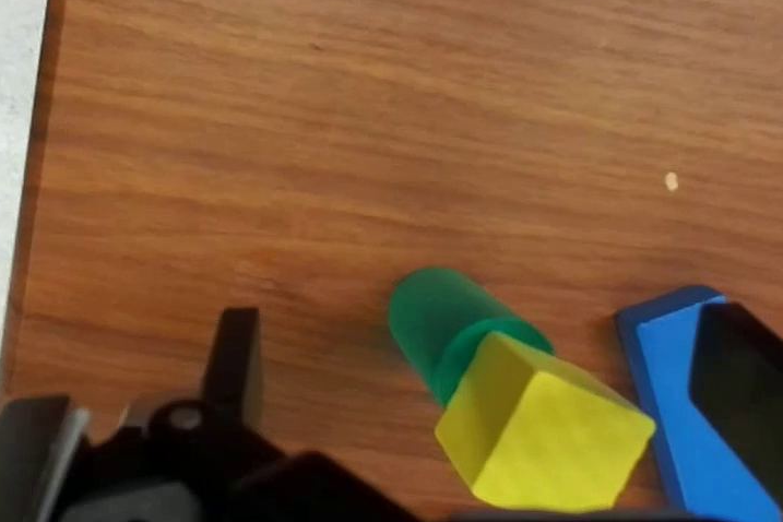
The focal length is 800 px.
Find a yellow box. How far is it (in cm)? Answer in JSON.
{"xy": [543, 435], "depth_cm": 14.4}
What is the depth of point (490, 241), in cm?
24.8
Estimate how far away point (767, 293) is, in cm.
26.2
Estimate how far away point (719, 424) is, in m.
0.153
